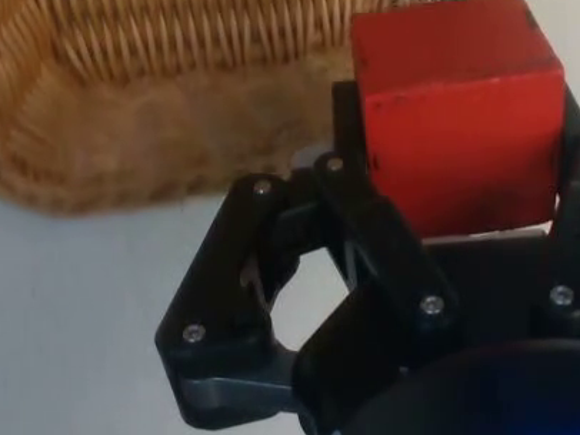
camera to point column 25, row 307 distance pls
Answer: about 41.0 centimeters
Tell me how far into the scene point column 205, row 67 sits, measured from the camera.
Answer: about 35.7 centimeters
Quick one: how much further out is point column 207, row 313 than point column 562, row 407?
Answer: about 4.4 centimeters
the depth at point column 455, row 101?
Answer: about 18.1 centimeters
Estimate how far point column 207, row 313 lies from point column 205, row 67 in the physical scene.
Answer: about 21.8 centimeters
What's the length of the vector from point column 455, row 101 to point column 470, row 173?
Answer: about 1.9 centimeters
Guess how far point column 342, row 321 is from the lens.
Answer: about 14.5 centimeters
